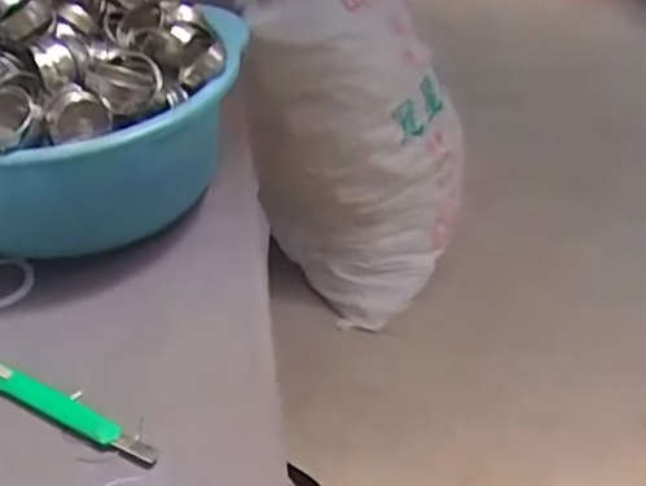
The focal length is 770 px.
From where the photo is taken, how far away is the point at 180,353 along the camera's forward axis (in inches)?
21.03

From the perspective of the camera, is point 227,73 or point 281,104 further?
point 281,104

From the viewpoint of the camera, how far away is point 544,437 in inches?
50.81

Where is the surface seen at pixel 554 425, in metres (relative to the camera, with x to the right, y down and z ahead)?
(0.395, 0.311, 1.302)

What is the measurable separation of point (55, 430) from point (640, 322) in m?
1.460

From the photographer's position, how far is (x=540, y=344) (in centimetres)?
153.7

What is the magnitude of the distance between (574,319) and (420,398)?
1.548 ft

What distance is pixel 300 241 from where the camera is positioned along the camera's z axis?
1502mm

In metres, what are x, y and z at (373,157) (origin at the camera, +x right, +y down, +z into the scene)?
(0.091, -0.154, 1.405)

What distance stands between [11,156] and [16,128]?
0.027 m

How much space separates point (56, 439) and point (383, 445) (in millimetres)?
894

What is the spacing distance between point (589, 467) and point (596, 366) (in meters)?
0.195

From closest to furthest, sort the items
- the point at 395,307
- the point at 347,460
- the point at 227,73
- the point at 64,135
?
the point at 64,135 → the point at 227,73 → the point at 347,460 → the point at 395,307

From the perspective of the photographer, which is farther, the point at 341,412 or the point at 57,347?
the point at 341,412

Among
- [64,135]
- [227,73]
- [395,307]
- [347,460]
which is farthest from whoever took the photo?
[395,307]

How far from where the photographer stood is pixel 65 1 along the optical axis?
0.603 meters

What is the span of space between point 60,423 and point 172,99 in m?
0.235

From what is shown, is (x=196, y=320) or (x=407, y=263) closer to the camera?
(x=196, y=320)

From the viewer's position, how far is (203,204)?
0.610m

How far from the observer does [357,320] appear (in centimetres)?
151.4

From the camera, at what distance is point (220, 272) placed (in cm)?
56.4

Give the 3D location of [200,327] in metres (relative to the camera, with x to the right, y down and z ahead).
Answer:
(-0.086, 0.059, 0.542)

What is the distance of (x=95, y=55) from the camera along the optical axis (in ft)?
1.823
